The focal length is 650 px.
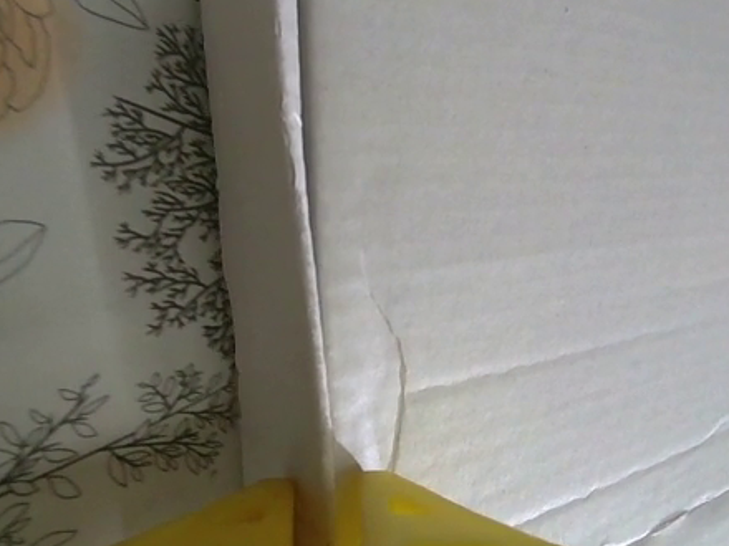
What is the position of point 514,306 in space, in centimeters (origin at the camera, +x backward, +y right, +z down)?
(-14.4, 3.2, 0.7)

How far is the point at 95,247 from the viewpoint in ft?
0.299

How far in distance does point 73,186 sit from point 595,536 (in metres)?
0.156

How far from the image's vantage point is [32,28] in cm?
8.5

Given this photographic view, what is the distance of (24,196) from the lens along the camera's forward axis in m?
0.084

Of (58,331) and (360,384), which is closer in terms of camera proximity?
(58,331)

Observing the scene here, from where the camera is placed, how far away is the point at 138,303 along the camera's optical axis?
3.77 inches

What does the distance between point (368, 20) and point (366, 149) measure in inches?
0.90

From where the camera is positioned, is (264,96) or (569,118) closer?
(264,96)

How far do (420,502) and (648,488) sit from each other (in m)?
0.133

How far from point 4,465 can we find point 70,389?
1.3 centimetres

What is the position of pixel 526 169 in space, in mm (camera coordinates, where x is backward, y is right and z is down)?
(-145, 35, -23)

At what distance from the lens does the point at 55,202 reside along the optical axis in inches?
3.43

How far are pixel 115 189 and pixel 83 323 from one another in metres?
0.020

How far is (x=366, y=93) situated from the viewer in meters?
0.115

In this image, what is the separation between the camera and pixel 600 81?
163 mm

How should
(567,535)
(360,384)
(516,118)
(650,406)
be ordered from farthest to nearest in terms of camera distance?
(650,406) > (567,535) > (516,118) > (360,384)

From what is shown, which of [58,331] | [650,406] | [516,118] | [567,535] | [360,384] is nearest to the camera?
[58,331]

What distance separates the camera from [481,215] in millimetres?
136

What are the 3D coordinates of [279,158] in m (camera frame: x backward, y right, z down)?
(-0.095, -0.013, -0.017)

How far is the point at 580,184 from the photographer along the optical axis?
15.8cm

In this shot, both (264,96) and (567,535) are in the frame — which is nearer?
(264,96)
